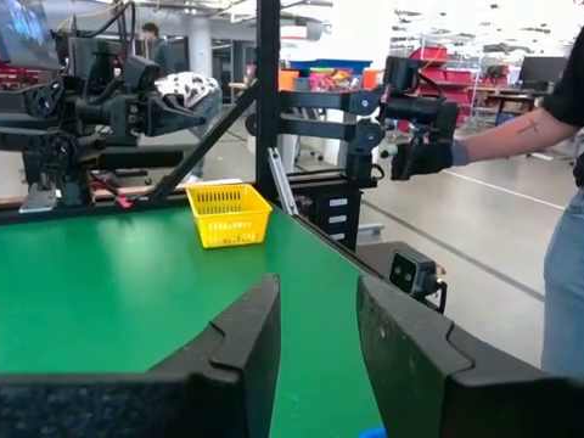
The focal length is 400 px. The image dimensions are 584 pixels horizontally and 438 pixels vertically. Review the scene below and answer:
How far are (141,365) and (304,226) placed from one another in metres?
0.408

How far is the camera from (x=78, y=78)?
0.601 meters

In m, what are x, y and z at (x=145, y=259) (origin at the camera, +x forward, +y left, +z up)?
(0.548, 0.206, -0.057)

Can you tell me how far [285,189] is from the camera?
2.663 feet

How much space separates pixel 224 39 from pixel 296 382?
444.2 cm

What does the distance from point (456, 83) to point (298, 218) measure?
463.5 cm

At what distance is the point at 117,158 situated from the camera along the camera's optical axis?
102.3cm

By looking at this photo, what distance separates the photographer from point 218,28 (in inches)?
162.66

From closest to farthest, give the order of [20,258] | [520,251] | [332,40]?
[20,258] → [520,251] → [332,40]

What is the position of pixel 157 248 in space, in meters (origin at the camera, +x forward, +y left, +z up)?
(0.586, 0.202, -0.045)

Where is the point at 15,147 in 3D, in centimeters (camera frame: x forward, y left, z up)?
(64.2, 46.1, 11.9)

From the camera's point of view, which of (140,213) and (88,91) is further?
(140,213)

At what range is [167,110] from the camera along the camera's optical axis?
0.596 m

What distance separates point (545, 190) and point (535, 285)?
241.8 cm

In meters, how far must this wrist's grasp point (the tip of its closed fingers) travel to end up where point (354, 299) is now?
0.360

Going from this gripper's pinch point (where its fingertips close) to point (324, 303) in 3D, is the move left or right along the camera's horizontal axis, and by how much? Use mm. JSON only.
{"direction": "right", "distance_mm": 28}

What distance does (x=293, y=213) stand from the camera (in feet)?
2.516

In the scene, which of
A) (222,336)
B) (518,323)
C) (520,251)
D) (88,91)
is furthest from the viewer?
(520,251)

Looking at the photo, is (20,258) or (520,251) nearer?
(20,258)

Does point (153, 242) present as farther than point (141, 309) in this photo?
Yes

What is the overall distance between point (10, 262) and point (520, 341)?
199.1 cm

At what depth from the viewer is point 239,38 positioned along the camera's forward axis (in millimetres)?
4165

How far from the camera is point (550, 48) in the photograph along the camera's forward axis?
4527 millimetres

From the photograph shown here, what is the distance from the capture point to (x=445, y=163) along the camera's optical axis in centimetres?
77.2

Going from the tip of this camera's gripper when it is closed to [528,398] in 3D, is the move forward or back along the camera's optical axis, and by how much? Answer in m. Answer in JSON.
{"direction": "back", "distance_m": 0.066}

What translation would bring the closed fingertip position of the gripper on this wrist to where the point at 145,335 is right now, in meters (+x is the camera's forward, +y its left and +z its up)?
(0.272, 0.152, -0.094)

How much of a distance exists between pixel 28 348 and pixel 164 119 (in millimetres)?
371
